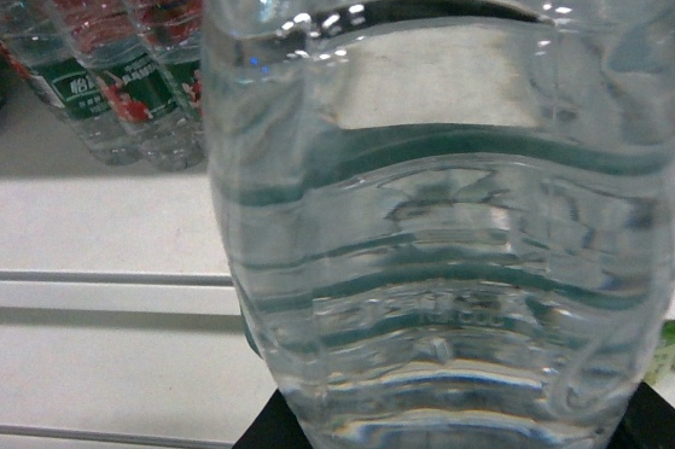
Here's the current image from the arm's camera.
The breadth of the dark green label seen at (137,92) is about 48 millimetres.
